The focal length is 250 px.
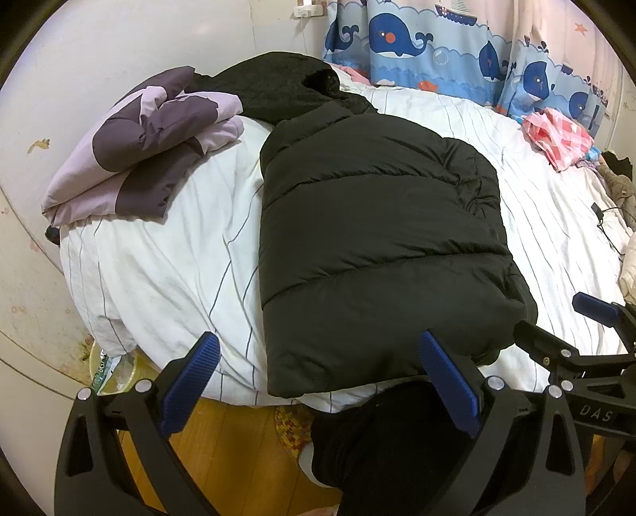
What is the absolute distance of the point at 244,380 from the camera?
27.3 cm

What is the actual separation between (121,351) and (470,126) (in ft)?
2.951

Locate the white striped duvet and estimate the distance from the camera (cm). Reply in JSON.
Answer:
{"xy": [167, 278], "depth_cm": 26.7}

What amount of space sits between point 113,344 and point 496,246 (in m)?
0.539

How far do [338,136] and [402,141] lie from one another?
2.80 inches

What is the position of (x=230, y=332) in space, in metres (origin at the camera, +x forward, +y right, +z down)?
(0.267, -0.101, 0.079)

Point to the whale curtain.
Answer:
[437,39]

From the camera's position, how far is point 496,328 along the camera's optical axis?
138mm

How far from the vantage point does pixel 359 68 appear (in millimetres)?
894

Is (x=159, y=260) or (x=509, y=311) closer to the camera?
(x=509, y=311)

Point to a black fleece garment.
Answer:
[278,87]

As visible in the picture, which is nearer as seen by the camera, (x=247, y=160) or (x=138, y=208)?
(x=138, y=208)

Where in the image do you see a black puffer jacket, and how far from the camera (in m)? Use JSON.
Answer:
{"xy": [373, 246], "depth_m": 0.172}

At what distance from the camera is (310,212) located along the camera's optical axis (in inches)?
8.14

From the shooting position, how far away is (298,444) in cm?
46.1

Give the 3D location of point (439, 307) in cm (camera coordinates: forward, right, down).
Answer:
(14.6, 8.1, 2.8)

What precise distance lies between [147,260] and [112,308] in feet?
0.350

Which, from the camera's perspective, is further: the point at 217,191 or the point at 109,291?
the point at 217,191

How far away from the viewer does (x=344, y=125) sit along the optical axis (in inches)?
9.93

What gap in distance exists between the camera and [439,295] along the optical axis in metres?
0.149

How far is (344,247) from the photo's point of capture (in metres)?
0.177
